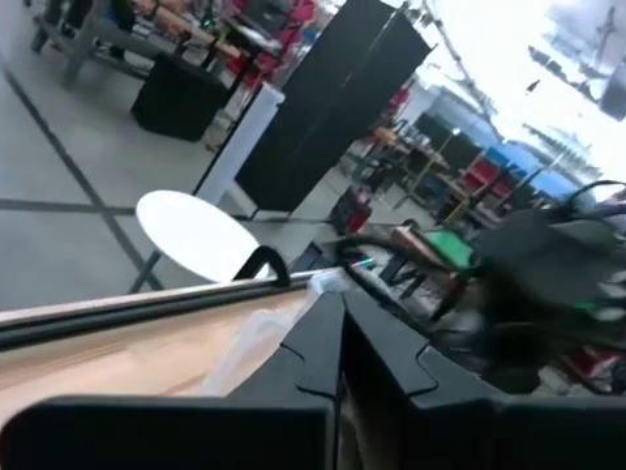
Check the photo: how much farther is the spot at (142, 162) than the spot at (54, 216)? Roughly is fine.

~1.0 m.

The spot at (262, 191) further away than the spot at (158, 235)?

Yes.

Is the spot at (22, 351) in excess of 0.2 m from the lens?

Yes.

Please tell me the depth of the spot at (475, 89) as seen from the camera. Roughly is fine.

~5.2 m.

